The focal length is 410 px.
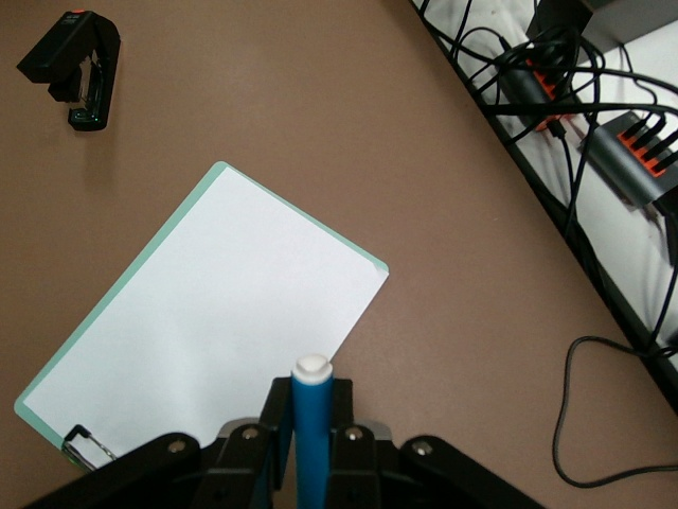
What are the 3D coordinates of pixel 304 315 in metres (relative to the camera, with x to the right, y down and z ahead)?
(-0.036, 0.057, 0.397)

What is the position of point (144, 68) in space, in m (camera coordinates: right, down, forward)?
(-0.236, -0.225, 0.487)

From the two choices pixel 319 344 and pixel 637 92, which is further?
pixel 637 92

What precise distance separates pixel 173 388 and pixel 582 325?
39.2 centimetres

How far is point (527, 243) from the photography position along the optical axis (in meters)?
0.415

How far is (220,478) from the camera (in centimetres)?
9.3

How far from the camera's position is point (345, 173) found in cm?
44.2

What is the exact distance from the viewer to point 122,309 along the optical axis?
0.402 meters

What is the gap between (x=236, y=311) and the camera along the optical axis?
39.9 centimetres

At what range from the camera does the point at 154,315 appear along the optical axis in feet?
1.310

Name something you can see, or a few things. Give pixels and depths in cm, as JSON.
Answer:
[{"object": "marker", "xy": [311, 435], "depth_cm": 14.7}]

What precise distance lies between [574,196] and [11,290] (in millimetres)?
580

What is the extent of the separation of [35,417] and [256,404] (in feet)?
0.672

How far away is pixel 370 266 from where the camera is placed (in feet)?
1.345

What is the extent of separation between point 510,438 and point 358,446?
0.311 m

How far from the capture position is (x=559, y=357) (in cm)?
38.3

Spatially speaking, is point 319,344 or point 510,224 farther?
point 510,224

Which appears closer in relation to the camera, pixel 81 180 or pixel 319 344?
pixel 319 344
